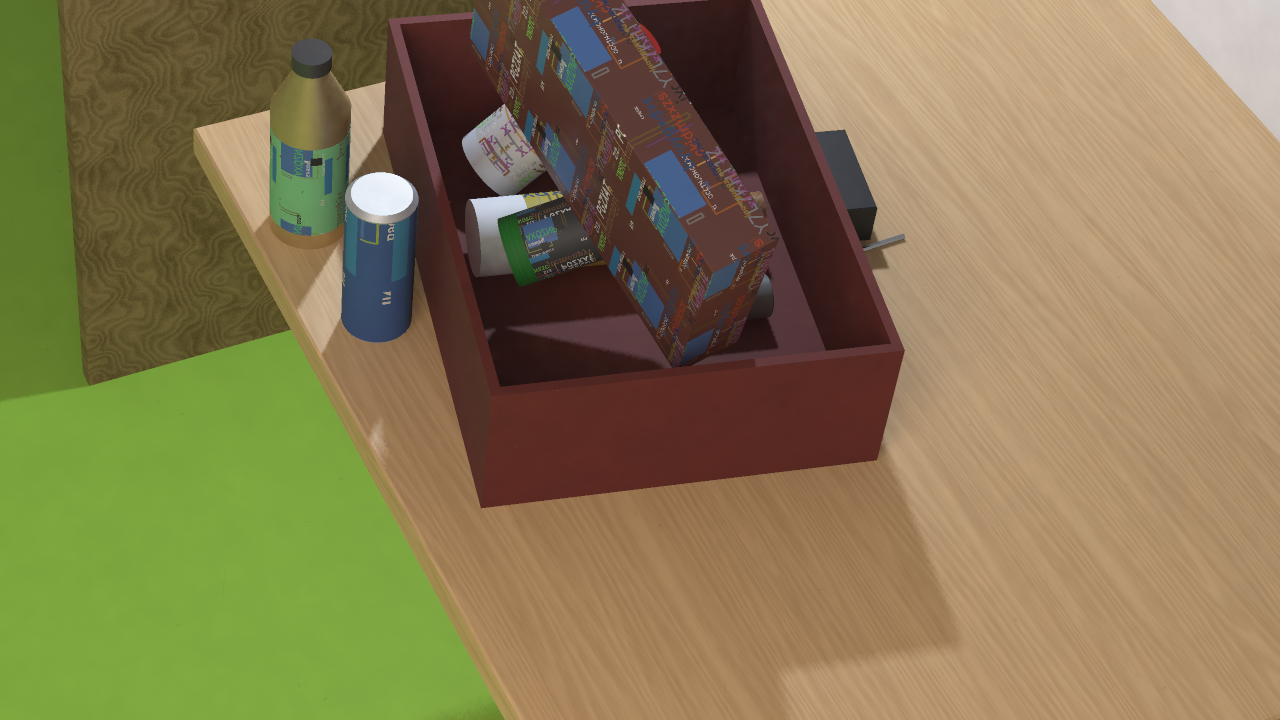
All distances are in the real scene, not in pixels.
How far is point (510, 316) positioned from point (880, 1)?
52.1 centimetres

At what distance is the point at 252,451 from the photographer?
9.134ft

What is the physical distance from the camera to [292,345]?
2.89m

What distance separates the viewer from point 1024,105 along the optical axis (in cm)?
231.5

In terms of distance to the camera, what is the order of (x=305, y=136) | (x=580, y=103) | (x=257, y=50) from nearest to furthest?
(x=580, y=103)
(x=305, y=136)
(x=257, y=50)

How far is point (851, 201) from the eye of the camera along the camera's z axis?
84.93 inches

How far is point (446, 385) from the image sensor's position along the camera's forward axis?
2.03 m

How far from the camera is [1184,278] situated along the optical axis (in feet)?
7.19

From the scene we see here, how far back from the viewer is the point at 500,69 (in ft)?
6.54

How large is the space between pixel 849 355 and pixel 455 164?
1.394 ft

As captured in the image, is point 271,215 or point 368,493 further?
point 368,493

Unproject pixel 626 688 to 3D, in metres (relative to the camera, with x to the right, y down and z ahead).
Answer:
(-0.009, 0.224, 1.858)

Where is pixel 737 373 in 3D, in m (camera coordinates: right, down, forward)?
(0.068, 0.009, 1.910)

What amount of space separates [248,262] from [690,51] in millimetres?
749

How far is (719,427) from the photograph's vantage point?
1950 millimetres

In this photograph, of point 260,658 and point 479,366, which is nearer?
point 479,366

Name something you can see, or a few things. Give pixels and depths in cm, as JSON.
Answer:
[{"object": "can", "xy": [379, 257], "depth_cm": 198.0}, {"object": "bottle", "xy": [309, 150], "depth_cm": 203.6}]

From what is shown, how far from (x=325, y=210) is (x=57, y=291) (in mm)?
907
